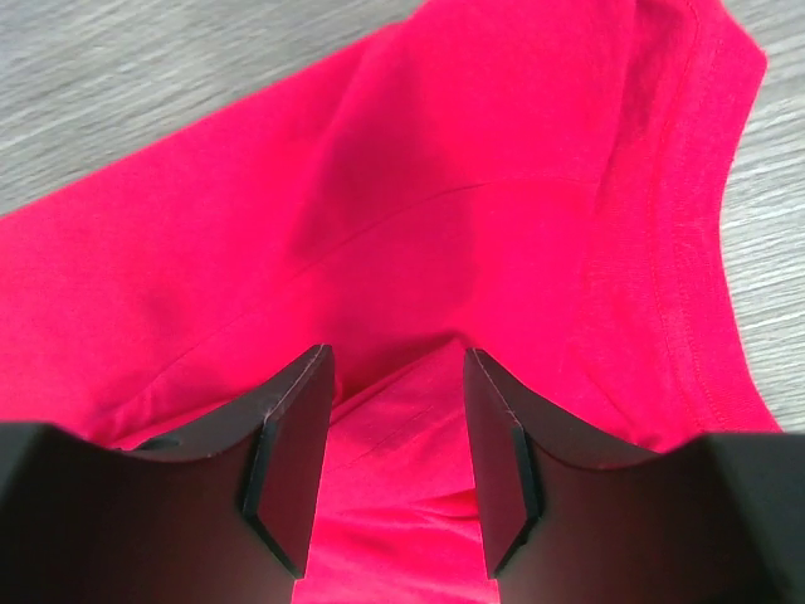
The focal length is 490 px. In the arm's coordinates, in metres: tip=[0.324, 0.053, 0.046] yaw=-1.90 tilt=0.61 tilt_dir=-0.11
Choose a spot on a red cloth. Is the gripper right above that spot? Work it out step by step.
Red cloth: at (493, 176)
Where the gripper would land: (406, 336)
Offset right in the picture ≈ 0.027 m
Offset up in the picture ≈ 0.054 m
Picture right, in the arm's axes = (cos(yaw), sin(yaw)) = (cos(-1.90), sin(-1.90)) = (-0.323, -0.946)
Picture up, in the arm's axes = (-sin(yaw), cos(yaw)) = (0.946, -0.323)
Move = offset right × picture right + offset up × picture up = 0.027 × (-0.323, -0.946) + 0.054 × (0.946, -0.323) = (0.042, -0.043) m
Target = tip + move = (0.324, 0.053) + (0.042, -0.043) = (0.366, 0.010) m
Length of the move = √(0.042² + (-0.043)²) = 0.060 m
Lined up (within 0.02 m)? 0.060 ≥ 0.02, so no
